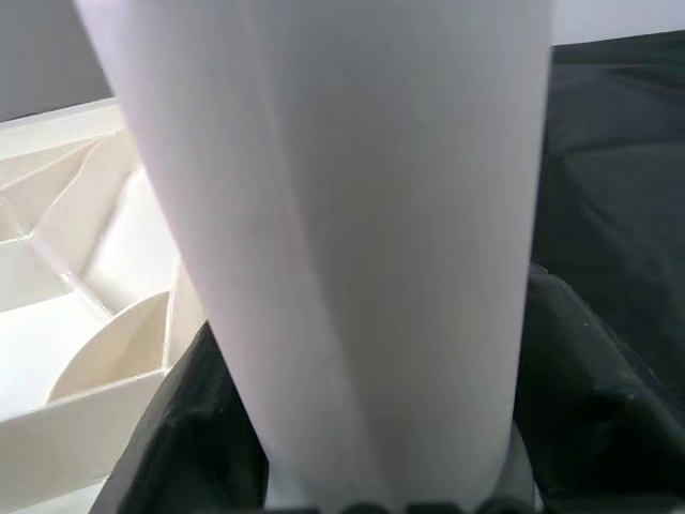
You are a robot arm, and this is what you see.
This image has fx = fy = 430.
How far off is pixel <474, 448> from whoever took this picture? Answer in a sentence. -> The camera is separated from pixel <474, 448> by 0.059 m.
From where this photo was taken, how far away is pixel <409, 226>? Answer in a sentence. -> Along the camera's viewing axis, pixel <409, 226> is 0.051 m out.
Let me know the depth of pixel <544, 329>. Answer in a sentence. -> The distance between the lens and pixel <544, 329> is 0.063 m.
how about pixel <306, 100>, is it farther than 0.1 m from the camera
Reply YES or NO. -> NO.
Pixel <248, 148> is how far from the camera? Answer in a sentence. -> In camera coordinates, pixel <248, 148> has a depth of 0.049 m.
